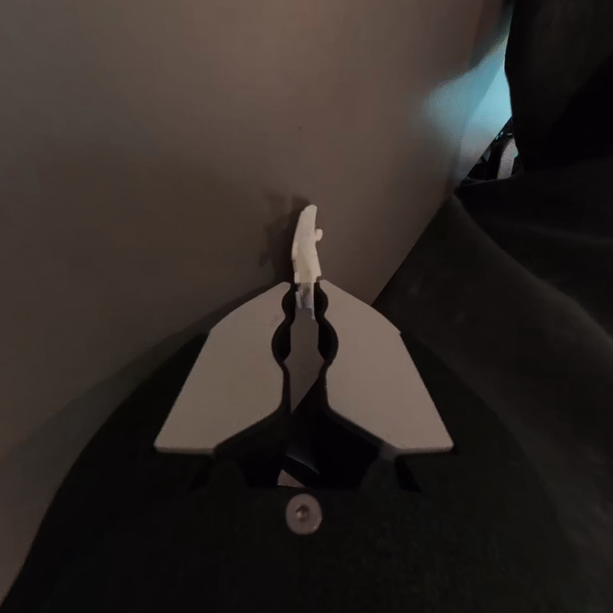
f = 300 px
Query: Give me the depth of point (x=499, y=13). Give it in cm. Digits only.
Result: 22.8
Query: Compare point (x=362, y=472) with point (x=598, y=471): which one is closer to the camera?
Result: point (x=362, y=472)
Query: How much more distant from the viewpoint is point (x=533, y=305) than point (x=255, y=380) in cm? Digits only.
Result: 14.4
Query: Ranking point (x=511, y=443) and point (x=513, y=165) by distance from the camera, which comes out farther?
Result: point (x=513, y=165)
Query: What distance separates point (x=533, y=305) from point (x=598, y=471) in cm? Digits only.
Result: 10.8
